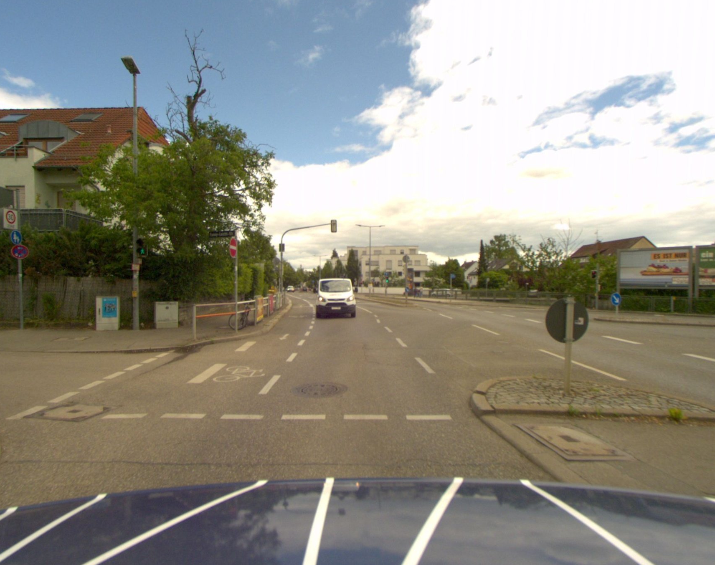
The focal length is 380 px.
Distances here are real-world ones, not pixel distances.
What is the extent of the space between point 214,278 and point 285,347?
7116 mm

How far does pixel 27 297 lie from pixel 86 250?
2203 mm

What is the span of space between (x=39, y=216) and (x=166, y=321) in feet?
21.0

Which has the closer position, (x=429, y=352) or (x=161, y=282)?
(x=429, y=352)

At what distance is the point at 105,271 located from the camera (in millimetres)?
11483

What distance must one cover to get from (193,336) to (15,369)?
4.64 m

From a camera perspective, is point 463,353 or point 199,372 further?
point 463,353

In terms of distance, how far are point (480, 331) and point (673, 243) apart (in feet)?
75.0

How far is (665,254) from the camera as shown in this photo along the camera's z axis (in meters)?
27.4

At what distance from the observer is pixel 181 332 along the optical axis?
476 inches

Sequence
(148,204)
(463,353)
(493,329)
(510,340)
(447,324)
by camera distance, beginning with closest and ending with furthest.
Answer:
(463,353)
(510,340)
(148,204)
(493,329)
(447,324)

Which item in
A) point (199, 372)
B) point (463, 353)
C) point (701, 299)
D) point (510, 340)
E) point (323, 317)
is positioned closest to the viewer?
point (199, 372)

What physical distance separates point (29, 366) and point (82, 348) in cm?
185

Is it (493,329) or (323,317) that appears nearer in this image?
(493,329)

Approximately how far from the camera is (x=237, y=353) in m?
9.26

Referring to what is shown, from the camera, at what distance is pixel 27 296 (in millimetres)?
11126

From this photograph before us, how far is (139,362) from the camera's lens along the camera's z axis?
25.3ft

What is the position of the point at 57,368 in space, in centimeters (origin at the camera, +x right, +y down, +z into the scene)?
(-619, 176, 731)

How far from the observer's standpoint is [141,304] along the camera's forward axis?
12.1 metres

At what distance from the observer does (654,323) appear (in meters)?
16.2

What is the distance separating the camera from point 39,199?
14664 mm

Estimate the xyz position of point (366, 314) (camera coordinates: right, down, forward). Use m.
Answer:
(0.35, 1.64, 19.41)

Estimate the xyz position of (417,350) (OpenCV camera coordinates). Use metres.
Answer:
(1.32, 1.57, 8.77)
